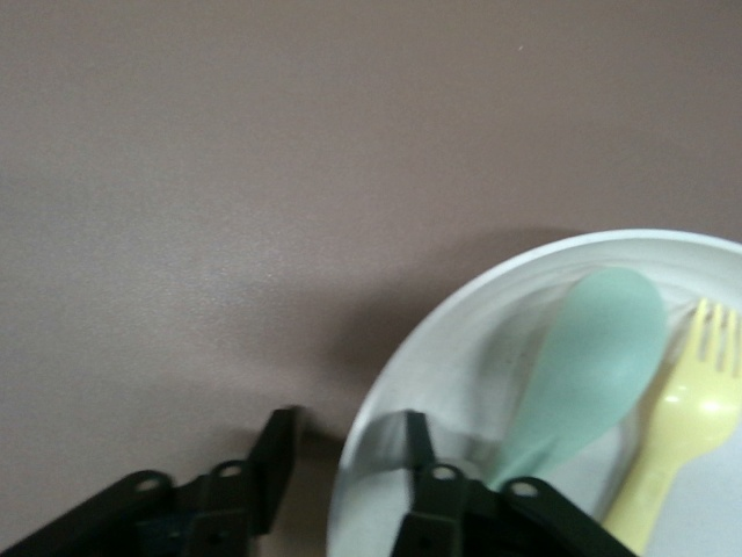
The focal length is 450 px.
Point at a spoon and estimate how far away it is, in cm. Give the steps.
Location: (587, 370)
Endpoints: (550, 469), (635, 272)
Apparent span = sqrt((635 - 550)**2 + (469 - 272)**2) = 215 px
Real span ~ 7.2 cm
Distance = focal length * real span / apparent span = 450 * 7.2 / 215 = 15.1 cm
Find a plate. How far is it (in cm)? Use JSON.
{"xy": [463, 349], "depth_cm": 16.0}
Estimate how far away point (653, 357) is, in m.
0.146
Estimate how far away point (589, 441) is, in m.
0.145
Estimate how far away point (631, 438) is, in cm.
16.3
